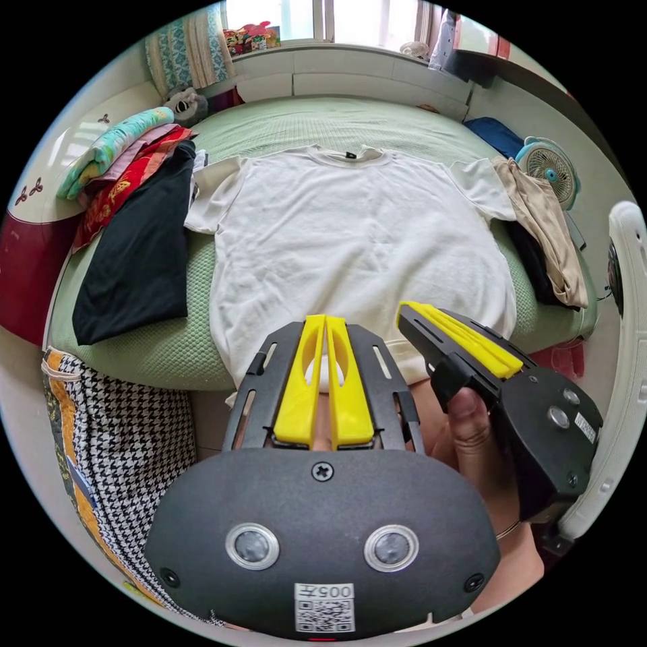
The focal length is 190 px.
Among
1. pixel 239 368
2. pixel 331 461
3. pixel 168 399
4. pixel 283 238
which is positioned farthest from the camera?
pixel 168 399

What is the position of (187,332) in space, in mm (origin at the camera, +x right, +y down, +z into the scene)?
(-199, 7, 228)

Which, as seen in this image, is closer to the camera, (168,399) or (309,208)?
(309,208)

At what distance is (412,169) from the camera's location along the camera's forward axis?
1.004 ft

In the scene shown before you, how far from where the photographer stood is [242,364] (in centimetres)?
22.0

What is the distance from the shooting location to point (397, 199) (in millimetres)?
277

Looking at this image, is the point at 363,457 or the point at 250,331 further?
the point at 250,331

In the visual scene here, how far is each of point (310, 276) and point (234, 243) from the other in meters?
0.136

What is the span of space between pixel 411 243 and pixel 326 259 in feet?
0.421

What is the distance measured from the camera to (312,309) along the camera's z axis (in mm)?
225

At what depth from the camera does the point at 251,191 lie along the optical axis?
0.278m

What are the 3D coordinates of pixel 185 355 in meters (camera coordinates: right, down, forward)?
(-0.203, 0.040, 0.228)

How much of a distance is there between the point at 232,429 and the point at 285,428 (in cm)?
2.1

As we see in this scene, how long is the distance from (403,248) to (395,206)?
98mm

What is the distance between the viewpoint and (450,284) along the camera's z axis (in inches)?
8.98

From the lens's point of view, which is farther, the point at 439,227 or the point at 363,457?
the point at 439,227

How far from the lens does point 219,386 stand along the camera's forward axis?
24.8cm

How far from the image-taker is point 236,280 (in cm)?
23.9

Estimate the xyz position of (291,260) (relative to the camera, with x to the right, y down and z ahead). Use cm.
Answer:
(-4.7, -9.0, 24.3)

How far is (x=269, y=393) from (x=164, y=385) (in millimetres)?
322

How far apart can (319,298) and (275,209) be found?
17.9cm

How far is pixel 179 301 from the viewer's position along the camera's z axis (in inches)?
8.58

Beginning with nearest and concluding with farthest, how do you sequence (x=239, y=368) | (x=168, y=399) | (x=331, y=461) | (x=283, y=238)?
(x=331, y=461), (x=239, y=368), (x=283, y=238), (x=168, y=399)
